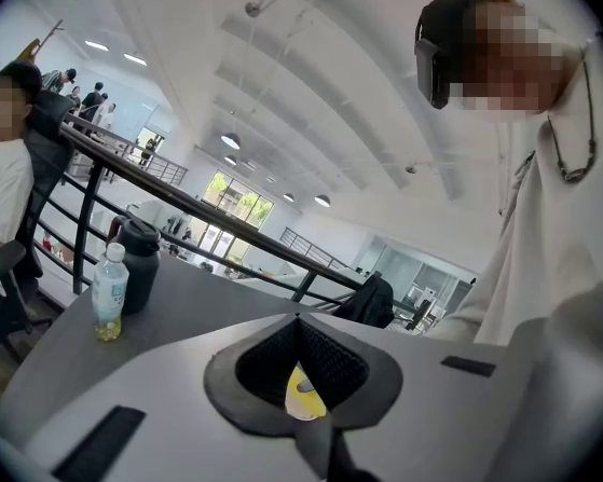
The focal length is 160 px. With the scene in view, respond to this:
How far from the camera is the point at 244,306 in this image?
0.67 metres

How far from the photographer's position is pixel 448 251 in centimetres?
277.6

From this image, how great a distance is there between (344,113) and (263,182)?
4.48 m

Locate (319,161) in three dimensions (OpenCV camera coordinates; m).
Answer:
(0.567, -2.452, 4.710)

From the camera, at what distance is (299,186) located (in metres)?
6.75

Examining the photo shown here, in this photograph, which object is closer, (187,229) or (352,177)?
(352,177)

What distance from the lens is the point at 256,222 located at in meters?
6.45

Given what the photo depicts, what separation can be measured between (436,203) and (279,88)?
14.670 feet

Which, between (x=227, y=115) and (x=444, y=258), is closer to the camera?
(x=444, y=258)

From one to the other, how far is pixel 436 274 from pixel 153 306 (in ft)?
18.50

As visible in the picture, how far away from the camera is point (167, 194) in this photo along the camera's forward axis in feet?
2.04

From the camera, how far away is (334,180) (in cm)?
544.5

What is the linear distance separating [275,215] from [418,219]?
510.7cm

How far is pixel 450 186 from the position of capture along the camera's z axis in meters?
2.58

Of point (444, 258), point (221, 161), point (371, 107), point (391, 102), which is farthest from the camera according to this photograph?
point (221, 161)

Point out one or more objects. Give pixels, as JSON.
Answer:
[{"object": "dark flask", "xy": [138, 265]}]

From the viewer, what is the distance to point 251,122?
4.19 metres

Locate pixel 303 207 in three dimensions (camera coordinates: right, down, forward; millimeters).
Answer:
(91, -1408, 6808)
